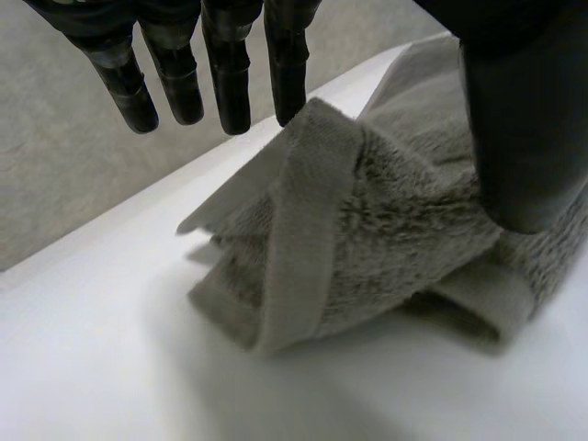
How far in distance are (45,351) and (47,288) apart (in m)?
0.134

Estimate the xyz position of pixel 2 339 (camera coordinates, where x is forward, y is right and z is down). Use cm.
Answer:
(34.2, -28.0, 11.1)

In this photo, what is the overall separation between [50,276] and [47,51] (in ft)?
1.098

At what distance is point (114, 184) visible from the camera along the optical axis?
601 mm

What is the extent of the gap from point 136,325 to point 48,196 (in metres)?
0.380

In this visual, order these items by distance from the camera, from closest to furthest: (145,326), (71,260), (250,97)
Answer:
(145,326), (71,260), (250,97)

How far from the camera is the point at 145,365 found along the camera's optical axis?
24.6 cm

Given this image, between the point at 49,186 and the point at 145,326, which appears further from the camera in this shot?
the point at 49,186

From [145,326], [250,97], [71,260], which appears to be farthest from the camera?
[250,97]

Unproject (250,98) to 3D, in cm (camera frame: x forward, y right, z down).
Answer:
(72.5, -9.0, -25.2)

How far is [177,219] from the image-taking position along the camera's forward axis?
1.497 feet

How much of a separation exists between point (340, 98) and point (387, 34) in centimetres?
35.6

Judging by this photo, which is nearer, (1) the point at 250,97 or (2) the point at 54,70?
(2) the point at 54,70

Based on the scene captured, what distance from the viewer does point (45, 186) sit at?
545 millimetres

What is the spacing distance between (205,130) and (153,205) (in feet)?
0.702

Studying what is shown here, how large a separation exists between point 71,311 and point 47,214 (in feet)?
0.930

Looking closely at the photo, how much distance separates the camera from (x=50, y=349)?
300 mm

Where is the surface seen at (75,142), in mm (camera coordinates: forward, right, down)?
(560, -343, -126)

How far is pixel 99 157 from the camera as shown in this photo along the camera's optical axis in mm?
582

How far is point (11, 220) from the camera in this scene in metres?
0.526

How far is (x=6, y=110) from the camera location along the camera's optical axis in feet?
1.663

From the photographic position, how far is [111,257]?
1.380 ft

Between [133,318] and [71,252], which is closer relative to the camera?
[133,318]
